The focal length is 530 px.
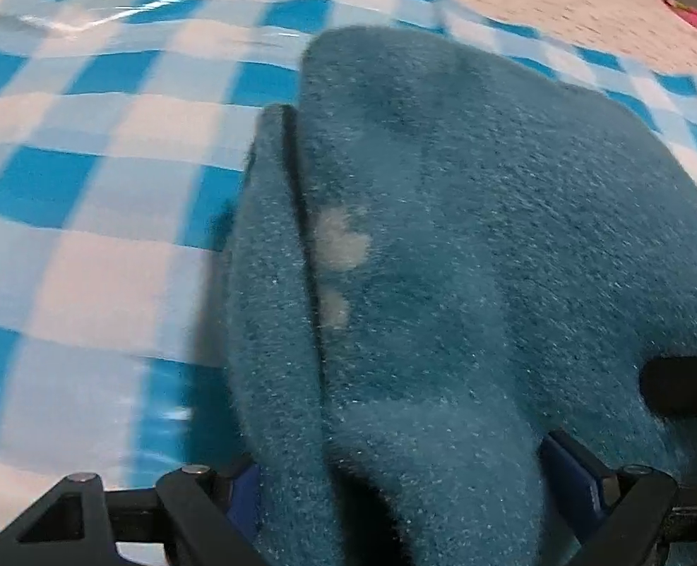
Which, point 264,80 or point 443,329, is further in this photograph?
point 264,80

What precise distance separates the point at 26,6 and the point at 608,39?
0.66 metres

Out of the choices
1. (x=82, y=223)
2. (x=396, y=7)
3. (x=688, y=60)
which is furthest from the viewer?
(x=688, y=60)

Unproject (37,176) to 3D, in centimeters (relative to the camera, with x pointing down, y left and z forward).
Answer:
(-5.5, 15.8, 22.8)

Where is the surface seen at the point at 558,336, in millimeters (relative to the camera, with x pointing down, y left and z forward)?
(15, -60, 143)

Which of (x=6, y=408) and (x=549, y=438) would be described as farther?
(x=6, y=408)

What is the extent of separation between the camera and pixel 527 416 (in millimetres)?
140

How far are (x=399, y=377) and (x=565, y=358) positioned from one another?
1.98 inches

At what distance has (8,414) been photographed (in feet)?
0.51

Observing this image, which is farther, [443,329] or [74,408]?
[74,408]

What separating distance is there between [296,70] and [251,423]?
0.866 ft

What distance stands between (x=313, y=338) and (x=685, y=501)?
0.10m

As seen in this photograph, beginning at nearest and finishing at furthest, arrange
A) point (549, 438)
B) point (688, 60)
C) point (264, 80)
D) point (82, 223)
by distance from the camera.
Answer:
point (549, 438)
point (82, 223)
point (264, 80)
point (688, 60)

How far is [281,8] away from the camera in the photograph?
38.2 centimetres

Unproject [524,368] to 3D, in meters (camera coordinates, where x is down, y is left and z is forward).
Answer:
(0.024, -0.050, 0.143)

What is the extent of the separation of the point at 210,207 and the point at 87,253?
0.200 ft

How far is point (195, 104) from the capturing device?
285 millimetres

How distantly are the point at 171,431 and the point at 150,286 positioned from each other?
63 mm

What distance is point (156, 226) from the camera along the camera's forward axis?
22.4 centimetres

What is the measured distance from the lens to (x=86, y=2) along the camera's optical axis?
328 mm

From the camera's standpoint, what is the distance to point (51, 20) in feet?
1.02

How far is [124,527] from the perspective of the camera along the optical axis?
0.09 metres

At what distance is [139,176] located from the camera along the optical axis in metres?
0.24
